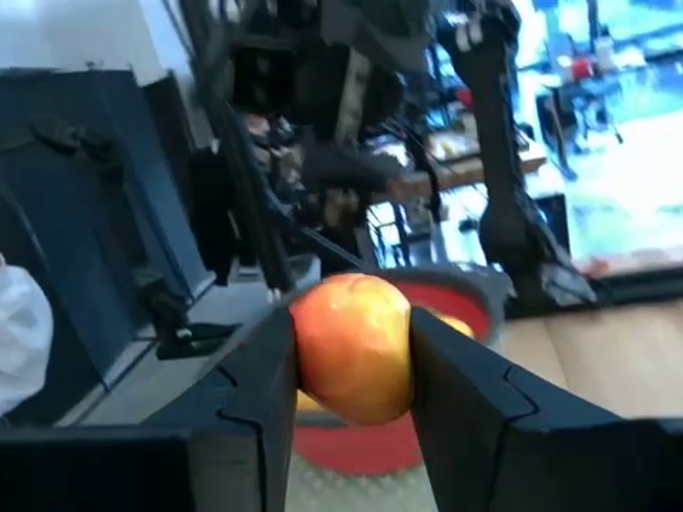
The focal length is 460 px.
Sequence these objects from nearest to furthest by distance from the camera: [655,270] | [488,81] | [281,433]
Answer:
[281,433] → [488,81] → [655,270]

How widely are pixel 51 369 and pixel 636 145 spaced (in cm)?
465.7

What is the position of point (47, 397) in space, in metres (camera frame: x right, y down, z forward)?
(-1.507, 0.727, 2.274)

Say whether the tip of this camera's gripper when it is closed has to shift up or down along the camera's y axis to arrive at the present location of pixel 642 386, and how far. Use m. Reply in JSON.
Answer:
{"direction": "down", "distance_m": 0.121}

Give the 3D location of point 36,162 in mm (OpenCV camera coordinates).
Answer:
(-1657, -506, 2399)

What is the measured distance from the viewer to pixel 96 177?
705 millimetres

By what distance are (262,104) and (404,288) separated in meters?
0.21

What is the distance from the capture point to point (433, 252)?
3.02m

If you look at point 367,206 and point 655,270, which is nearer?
point 367,206

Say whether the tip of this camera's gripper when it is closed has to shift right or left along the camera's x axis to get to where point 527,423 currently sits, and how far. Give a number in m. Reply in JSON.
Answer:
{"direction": "right", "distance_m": 0.020}

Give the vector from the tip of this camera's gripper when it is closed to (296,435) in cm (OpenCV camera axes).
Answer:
(-3.1, 8.9, 16.4)

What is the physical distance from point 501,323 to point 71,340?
2725 millimetres

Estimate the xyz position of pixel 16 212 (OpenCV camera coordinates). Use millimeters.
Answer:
(-1659, -221, 2249)

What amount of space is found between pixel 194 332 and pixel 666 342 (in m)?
0.72

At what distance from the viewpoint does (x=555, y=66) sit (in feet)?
13.73

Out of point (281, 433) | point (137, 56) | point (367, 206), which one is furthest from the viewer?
point (137, 56)

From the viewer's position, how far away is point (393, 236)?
3119mm

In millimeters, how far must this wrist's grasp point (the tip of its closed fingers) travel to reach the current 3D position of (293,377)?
27

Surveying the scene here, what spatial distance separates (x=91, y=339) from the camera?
260.6cm

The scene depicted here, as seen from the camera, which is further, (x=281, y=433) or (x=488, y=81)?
(x=488, y=81)

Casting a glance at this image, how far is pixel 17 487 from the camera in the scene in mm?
33

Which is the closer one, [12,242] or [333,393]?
[333,393]

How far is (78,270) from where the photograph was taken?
2589 millimetres

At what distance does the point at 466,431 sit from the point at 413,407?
0.078 ft

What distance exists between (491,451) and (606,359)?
587mm

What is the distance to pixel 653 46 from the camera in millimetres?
3933

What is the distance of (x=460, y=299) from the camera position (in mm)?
365
